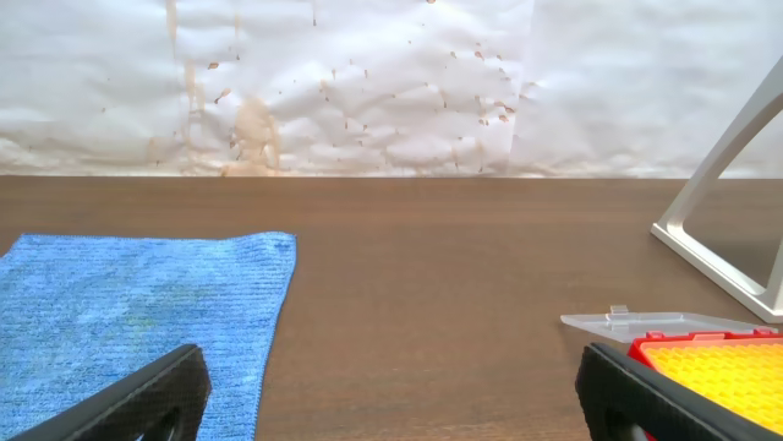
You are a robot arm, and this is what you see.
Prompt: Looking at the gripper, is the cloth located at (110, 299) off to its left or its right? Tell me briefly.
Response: left

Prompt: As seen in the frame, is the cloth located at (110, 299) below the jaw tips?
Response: No.

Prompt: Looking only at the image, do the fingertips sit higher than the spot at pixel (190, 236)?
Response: No.

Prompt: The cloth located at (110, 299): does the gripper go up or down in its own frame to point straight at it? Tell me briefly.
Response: Go down.

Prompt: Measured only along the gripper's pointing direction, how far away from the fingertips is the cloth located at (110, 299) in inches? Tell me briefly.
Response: I'd say 7.9 inches.

